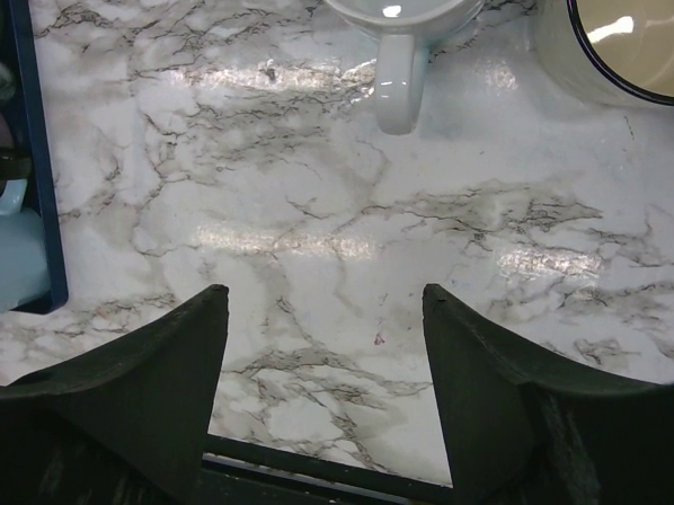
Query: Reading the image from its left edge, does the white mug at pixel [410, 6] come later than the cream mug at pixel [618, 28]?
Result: No.
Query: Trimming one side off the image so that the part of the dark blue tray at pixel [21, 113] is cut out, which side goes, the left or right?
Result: Left.
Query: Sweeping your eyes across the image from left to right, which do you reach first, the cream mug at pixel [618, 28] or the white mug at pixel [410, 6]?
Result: The white mug.
